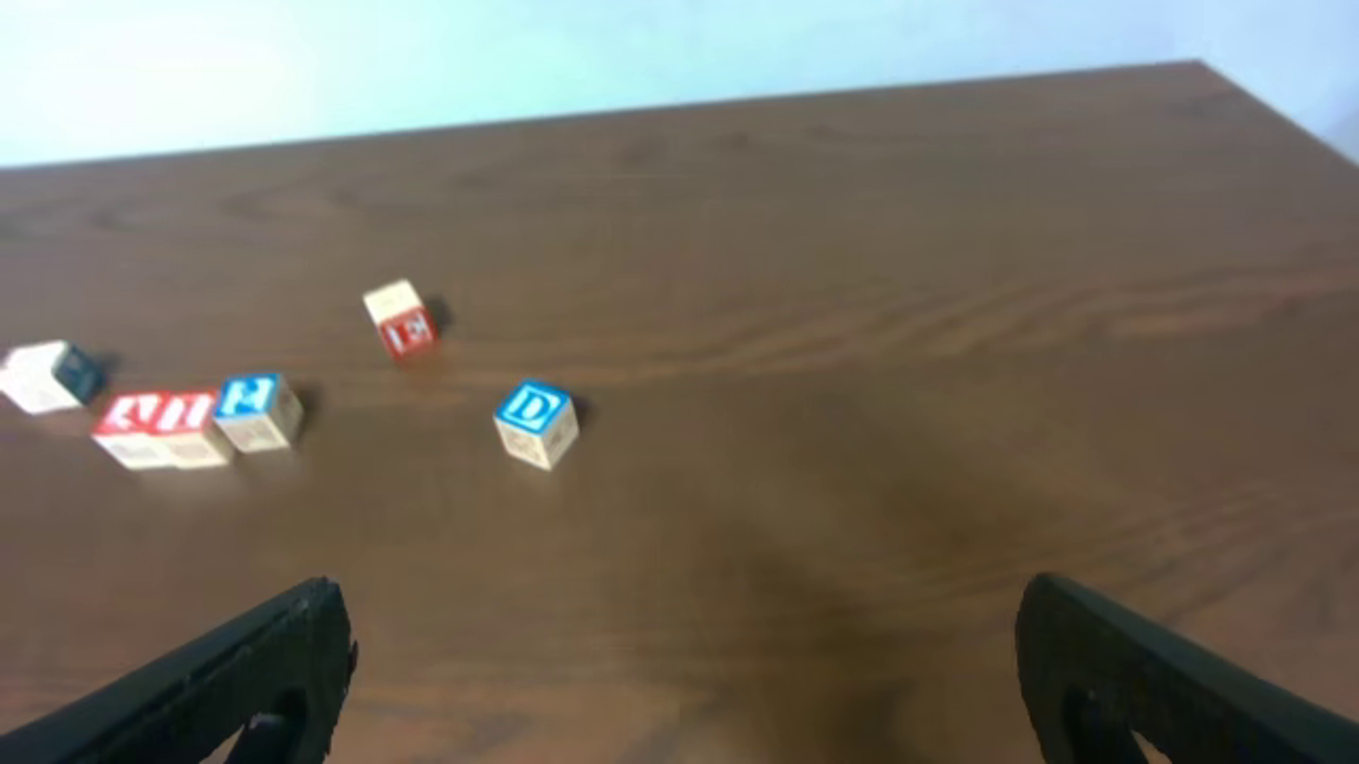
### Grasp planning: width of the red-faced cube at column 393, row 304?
Approximately 3.0 cm

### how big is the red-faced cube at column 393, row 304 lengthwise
Approximately 4.2 cm

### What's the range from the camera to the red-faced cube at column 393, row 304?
Approximately 41.5 cm

